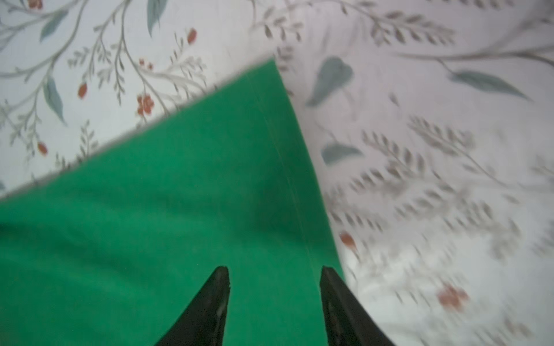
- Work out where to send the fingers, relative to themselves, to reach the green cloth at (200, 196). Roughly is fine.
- Left 5 centimetres / up 2 centimetres / forward 4 centimetres.
